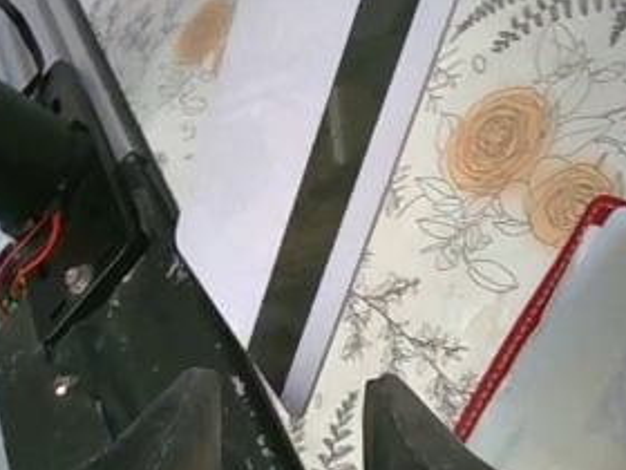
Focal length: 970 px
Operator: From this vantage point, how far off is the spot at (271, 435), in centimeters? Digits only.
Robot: 32.2
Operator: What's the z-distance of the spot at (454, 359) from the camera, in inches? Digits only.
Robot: 11.2
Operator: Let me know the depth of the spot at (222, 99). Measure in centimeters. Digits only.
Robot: 16.5
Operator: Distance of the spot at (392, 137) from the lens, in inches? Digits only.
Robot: 5.0
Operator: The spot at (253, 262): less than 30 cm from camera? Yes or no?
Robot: Yes
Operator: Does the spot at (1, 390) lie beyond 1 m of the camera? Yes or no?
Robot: No
